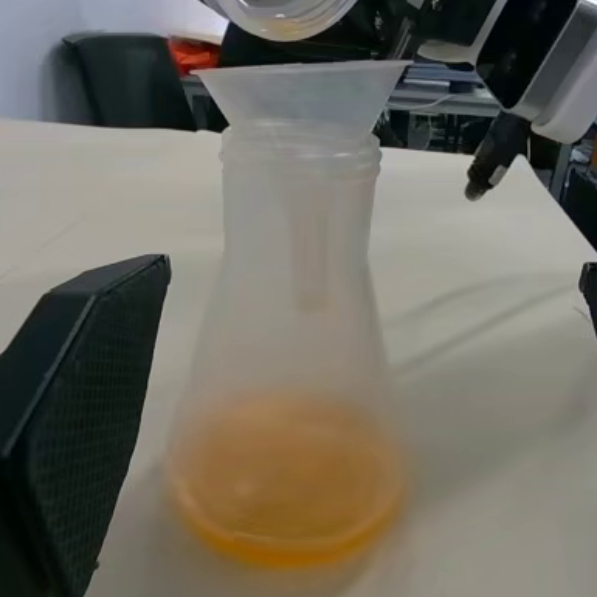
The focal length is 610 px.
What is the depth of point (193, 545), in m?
0.200
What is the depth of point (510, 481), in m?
0.235
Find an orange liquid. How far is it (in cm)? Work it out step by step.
Pixel: (251, 501)
Edge pixels: (172, 479), (403, 479)
Size in the image = 403 - 172 = 231 px
Physical size ≈ 8.6 cm
Depth = focal length * physical size / size in the image = 610 * 8.6 / 231 = 22.7 cm
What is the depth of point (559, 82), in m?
0.200
